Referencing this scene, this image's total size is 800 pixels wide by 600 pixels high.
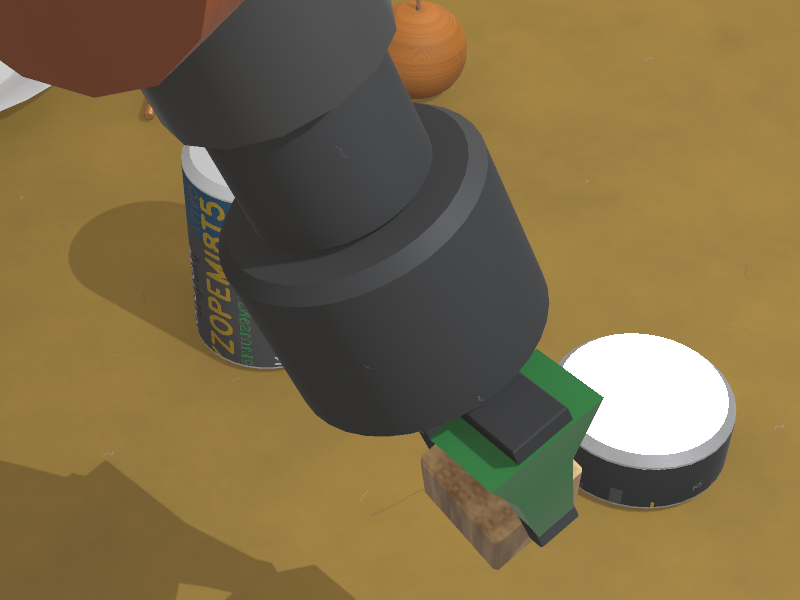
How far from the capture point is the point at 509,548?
0.506 m

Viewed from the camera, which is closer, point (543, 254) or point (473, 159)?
point (473, 159)

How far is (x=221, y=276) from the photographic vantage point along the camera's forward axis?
706mm

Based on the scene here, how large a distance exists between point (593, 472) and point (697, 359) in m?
0.078

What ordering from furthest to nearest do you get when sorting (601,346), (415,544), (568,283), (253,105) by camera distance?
(568,283)
(601,346)
(415,544)
(253,105)

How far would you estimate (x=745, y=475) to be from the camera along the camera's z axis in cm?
70.1

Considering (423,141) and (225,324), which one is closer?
(423,141)

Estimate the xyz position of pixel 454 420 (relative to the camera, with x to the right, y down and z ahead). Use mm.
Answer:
(16, 35, 448)

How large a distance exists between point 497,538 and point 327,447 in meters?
0.231

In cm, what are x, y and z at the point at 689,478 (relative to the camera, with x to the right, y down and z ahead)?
(12.8, 7.9, 67.2)

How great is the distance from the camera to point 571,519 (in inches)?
19.26

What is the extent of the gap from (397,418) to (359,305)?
0.046 m

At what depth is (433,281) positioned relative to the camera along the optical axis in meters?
0.404

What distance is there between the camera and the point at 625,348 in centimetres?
71.1

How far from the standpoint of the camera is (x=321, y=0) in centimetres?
35.9

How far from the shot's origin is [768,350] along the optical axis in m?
0.763

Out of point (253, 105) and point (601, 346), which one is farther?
point (601, 346)

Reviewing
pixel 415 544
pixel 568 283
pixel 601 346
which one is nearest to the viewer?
pixel 415 544

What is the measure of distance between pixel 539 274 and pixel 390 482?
264 millimetres

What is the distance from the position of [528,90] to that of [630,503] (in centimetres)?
33.3

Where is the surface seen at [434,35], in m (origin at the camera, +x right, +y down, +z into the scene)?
(0.020, -0.153, 0.881)

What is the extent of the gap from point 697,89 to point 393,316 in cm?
57.5

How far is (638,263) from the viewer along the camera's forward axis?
2.659 feet
